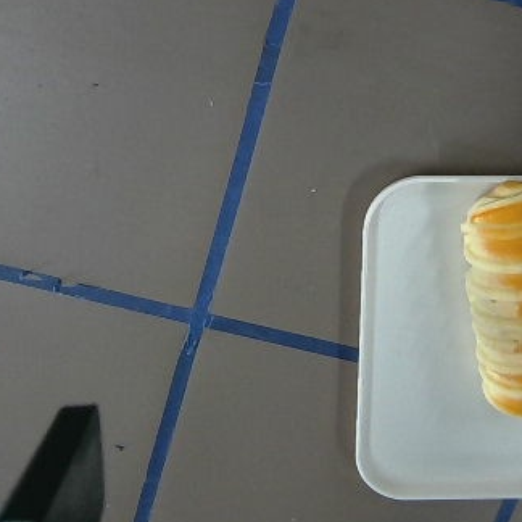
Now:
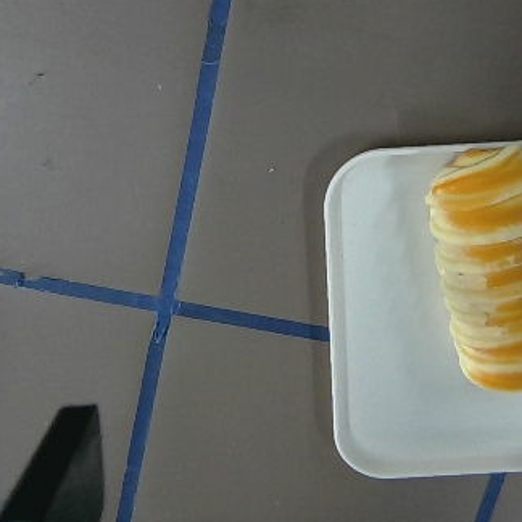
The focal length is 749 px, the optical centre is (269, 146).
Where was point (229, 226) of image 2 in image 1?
[268, 243]
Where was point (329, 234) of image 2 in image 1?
[366, 256]
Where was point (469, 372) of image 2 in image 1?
[493, 398]
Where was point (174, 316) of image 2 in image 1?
[206, 329]
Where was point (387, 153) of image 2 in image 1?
[426, 181]
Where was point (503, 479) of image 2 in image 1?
[514, 505]
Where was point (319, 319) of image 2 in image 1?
[348, 339]
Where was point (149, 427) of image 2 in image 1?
[172, 439]
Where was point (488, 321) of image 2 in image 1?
[517, 348]
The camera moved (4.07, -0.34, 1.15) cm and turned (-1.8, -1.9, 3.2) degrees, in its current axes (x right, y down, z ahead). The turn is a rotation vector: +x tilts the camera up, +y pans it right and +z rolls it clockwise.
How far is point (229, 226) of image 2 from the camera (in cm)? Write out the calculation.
Same point in image 1: (268, 243)
Lens distortion: small
Corrected for the turn = (268, 243) rotated by (1.8, 1.9, -3.2) degrees = (298, 218)
Disparity in x = 298 - 229 = 69 px
Pixels from centre = 298 - 269 = 29 px
Depth = (focal length × move right - pixels from centre × move ahead) / disparity = (749 × 4.07 - 29 × 1.15) / 69 = (3048.43 - 33.35) / 69 = 3015.08 / 69 = 43.7 cm
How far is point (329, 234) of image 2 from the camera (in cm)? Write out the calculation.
Same point in image 1: (366, 256)
Lens distortion: small
Corrected for the turn = (366, 256) rotated by (1.8, 1.9, -3.2) degrees = (396, 226)
Disparity in x = 396 - 329 = 67 px
Pixels from centre = 396 - 269 = 127 px
Depth = (focal length × move right - pixels from centre × move ahead) / disparity = (749 × 4.07 - 127 × 1.15) / 67 = (3048.43 - 146.05) / 67 = 2902.38 / 67 = 43.3 cm
